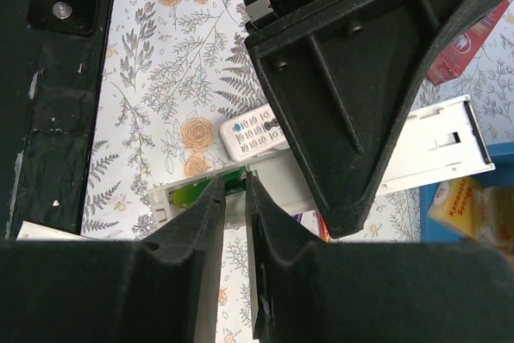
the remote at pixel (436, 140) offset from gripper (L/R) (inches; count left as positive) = -3
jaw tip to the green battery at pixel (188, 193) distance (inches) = 1
